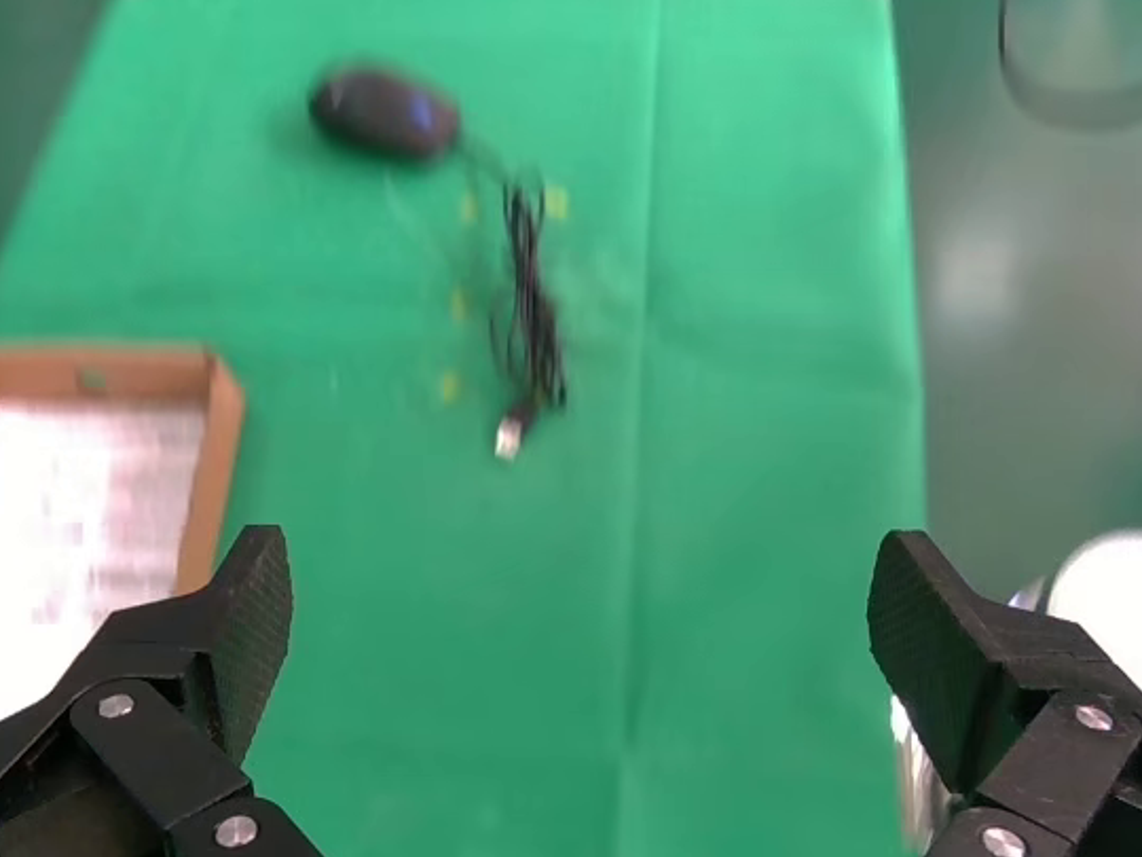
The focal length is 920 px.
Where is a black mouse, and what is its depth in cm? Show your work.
Pixel: (381, 113)
Edge pixels: (316, 90), (458, 137)
Apparent span = √((458 − 316)² + (137 − 90)²) = 150 px
Physical span ≈ 9.7 cm
Depth = focal length × physical span / apparent span = 920 × 9.7 / 150 = 59.5 cm
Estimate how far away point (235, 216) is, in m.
0.589
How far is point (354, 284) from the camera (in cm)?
56.2
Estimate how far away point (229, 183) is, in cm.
60.2
